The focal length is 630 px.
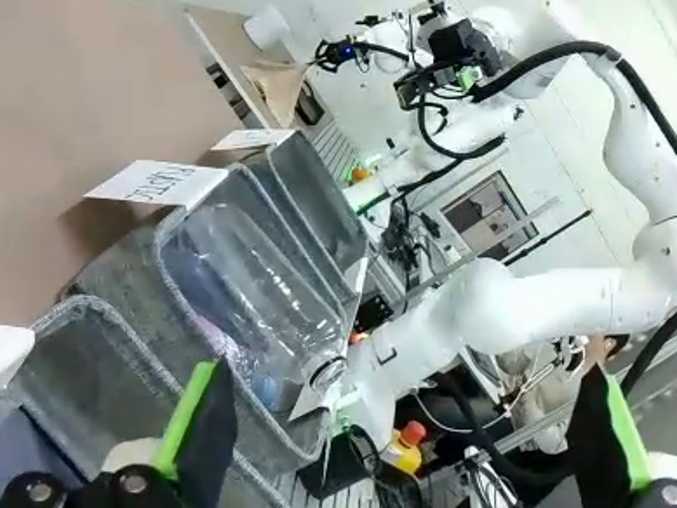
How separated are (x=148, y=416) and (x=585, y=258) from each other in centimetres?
352.1

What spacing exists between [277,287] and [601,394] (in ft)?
2.152

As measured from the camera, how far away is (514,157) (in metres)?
3.428

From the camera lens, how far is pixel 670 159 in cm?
81.6

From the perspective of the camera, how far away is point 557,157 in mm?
3420

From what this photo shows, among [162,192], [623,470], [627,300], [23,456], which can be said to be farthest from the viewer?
[627,300]

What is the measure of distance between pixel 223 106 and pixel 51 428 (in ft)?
2.583

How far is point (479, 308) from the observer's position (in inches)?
36.72

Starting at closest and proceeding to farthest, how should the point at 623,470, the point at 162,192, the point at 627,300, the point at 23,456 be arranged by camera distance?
the point at 623,470 < the point at 23,456 < the point at 162,192 < the point at 627,300

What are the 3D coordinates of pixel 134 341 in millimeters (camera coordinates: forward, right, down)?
(389, -131, 57)

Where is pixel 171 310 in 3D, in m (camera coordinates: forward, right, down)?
(0.442, -0.120, 0.041)

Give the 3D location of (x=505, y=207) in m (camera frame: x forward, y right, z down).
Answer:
(3.087, 0.838, -0.229)

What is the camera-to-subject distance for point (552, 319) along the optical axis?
91.6 cm

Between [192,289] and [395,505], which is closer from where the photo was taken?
[192,289]

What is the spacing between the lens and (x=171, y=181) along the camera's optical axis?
0.586 metres

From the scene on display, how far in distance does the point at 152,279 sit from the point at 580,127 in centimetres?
338.5

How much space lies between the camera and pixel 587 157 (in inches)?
134.55

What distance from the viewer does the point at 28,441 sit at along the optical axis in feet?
1.250

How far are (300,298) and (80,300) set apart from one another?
43.2cm

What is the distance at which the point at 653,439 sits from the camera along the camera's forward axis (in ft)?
10.357

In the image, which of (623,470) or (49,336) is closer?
(623,470)

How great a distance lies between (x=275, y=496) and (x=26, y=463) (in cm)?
17.1

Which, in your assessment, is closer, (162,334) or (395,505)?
(162,334)
